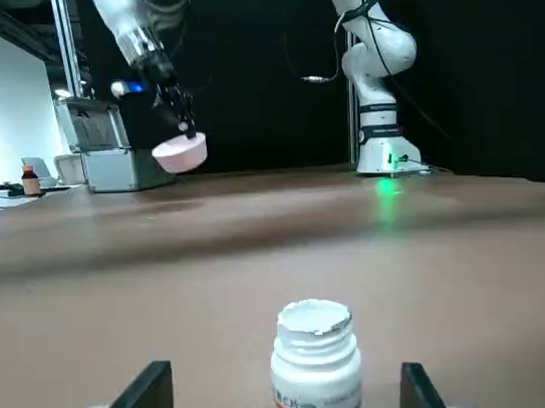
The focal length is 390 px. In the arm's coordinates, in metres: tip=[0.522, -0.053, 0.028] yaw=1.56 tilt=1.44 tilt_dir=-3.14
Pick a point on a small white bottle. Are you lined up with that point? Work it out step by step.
Small white bottle: pixel (315, 361)
Where the gripper would land if lowered vertically: (289, 367)
Gap right in the image ≈ 0.011 m
Gap up in the image ≈ -0.022 m
Image right, in the arm's axes = (cos(yaw), sin(yaw)) = (cos(1.56), sin(1.56)) = (0.011, 1.000)
Image up, in the arm's axes = (-sin(yaw), cos(yaw)) = (-1.000, 0.011)
Move = gap right × image right + gap up × image up = 0.011 × (0.011, 1.000) + (-0.022) × (-1.000, 0.011) = (0.022, 0.011) m
Target = tip + move = (0.522, -0.053) + (0.022, 0.011) = (0.544, -0.042) m
Distance to move = √(0.022² + 0.011²) = 0.025 m
Lined up (within 0.02 m)? 0.025 ≥ 0.02, so no
